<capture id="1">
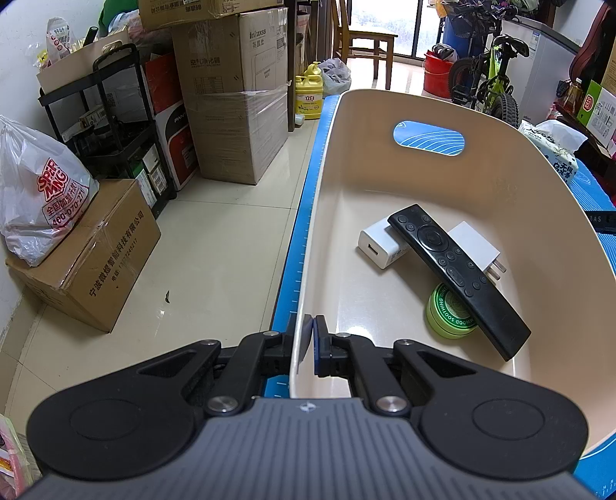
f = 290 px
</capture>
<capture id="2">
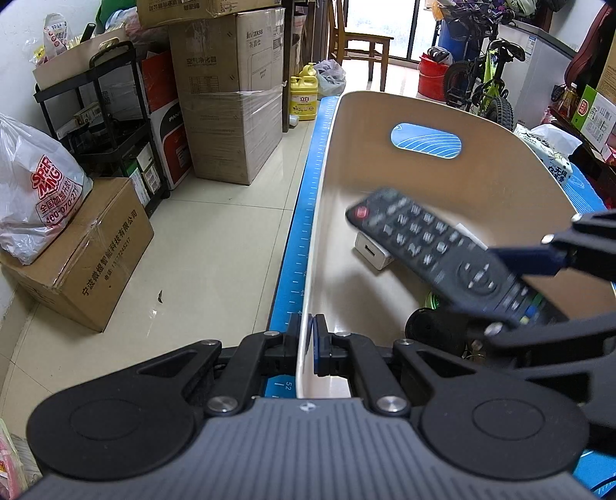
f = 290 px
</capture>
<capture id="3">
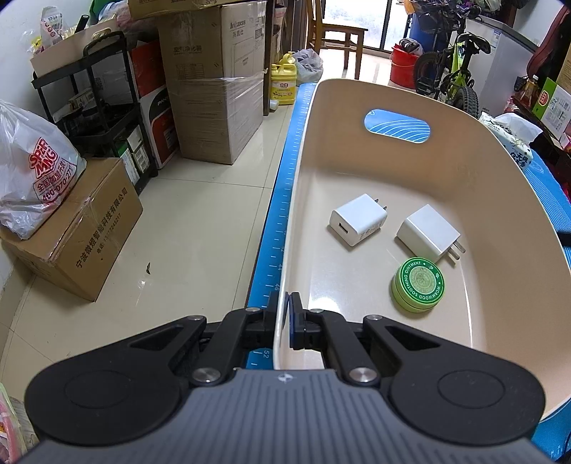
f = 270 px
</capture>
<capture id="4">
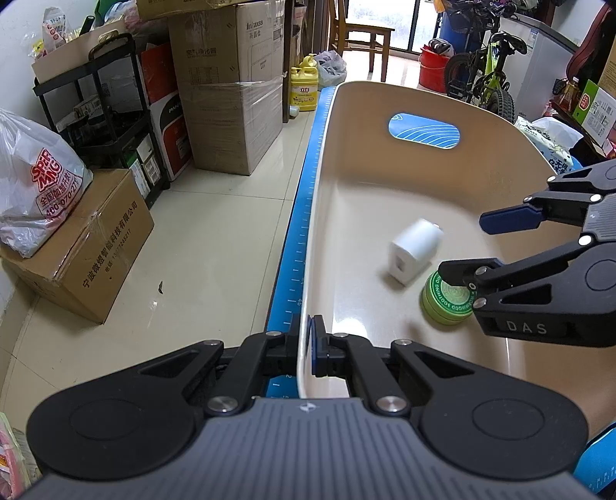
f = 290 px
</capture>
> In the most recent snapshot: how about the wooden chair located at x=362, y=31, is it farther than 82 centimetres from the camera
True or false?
true
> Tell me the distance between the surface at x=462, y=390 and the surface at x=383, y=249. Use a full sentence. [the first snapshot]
The surface at x=462, y=390 and the surface at x=383, y=249 are 18.1 centimetres apart.
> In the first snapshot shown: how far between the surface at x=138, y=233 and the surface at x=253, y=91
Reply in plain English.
Straight-line distance, the surface at x=138, y=233 to the surface at x=253, y=91: 55.7 centimetres.
